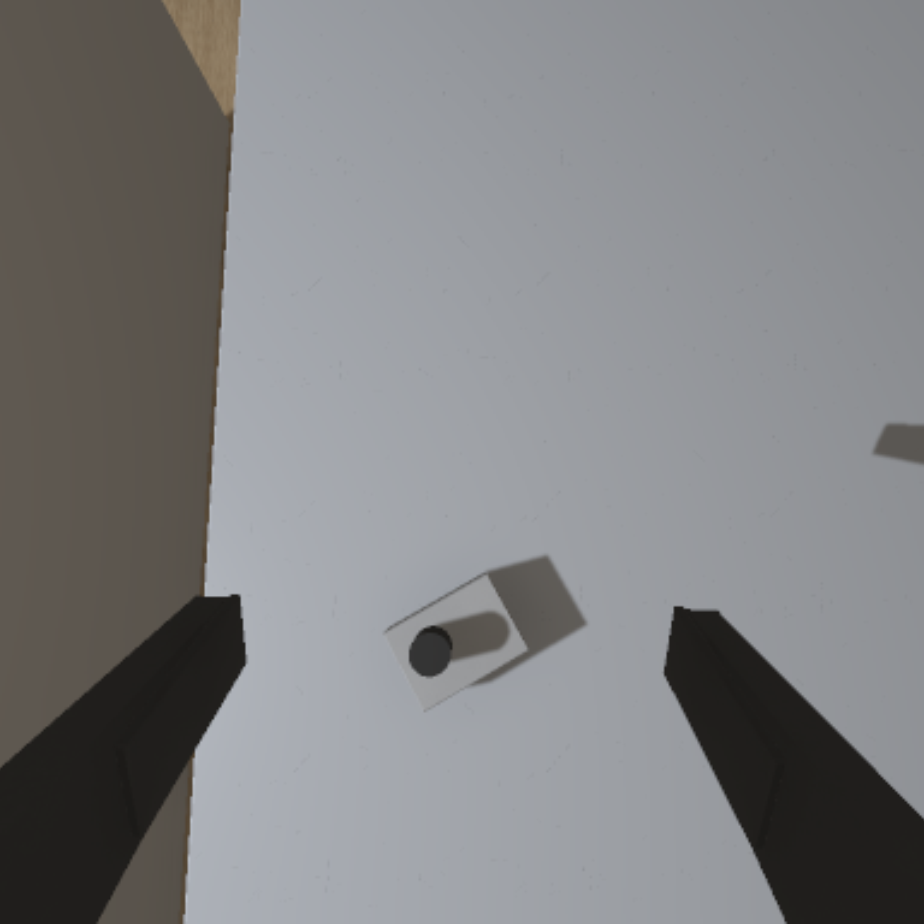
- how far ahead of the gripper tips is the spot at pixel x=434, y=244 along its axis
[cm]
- 36.2 centimeters
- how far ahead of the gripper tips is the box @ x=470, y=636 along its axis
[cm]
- 19.7 centimeters
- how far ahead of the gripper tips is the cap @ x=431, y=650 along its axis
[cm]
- 16.7 centimeters
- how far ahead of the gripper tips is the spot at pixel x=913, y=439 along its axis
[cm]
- 29.5 centimeters
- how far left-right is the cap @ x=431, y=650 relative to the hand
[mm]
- 19 millimeters left
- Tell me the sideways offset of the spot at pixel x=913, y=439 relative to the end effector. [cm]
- 33.5 centimeters right
